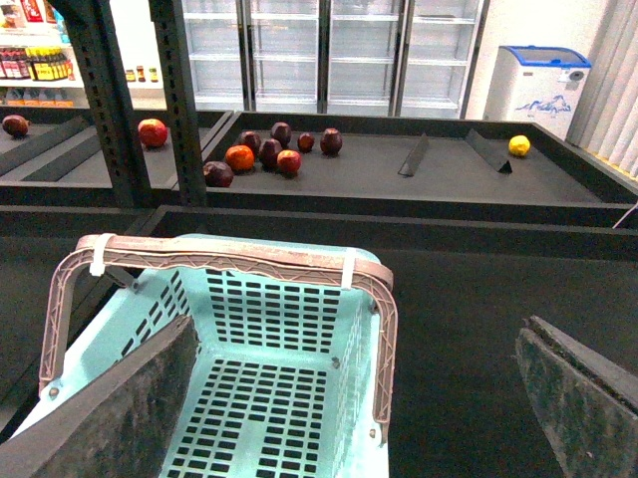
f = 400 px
### Estimate depth: the basket seen at (279,310).
[a] 39 cm
[b] 57 cm
[c] 26 cm
b

### Estimate depth: the surface at (117,295).
[a] 20 cm
[b] 43 cm
[c] 201 cm
[d] 93 cm
b

### Estimate depth: the surface at (76,354).
[a] 58 cm
[b] 14 cm
[c] 36 cm
[d] 22 cm
c

### Estimate depth: the surface at (506,172).
[a] 127 cm
[b] 259 cm
a

